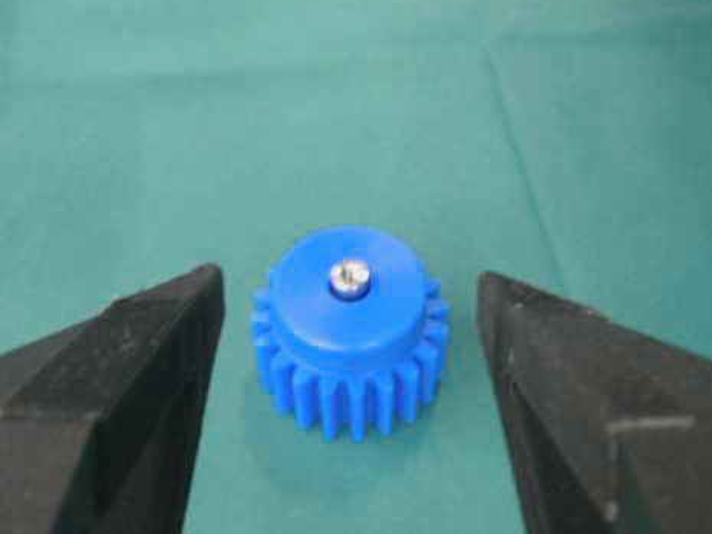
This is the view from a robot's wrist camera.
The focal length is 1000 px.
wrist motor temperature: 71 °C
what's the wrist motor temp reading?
71 °C
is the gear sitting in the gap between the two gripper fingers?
Yes, it's between them.
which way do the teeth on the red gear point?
There's no red gear here; the one in view is blue, with teeth pointing outward around its rim.
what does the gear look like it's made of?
It looks like it's made of plastic.
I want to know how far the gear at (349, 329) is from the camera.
Approximately 12.0 inches.
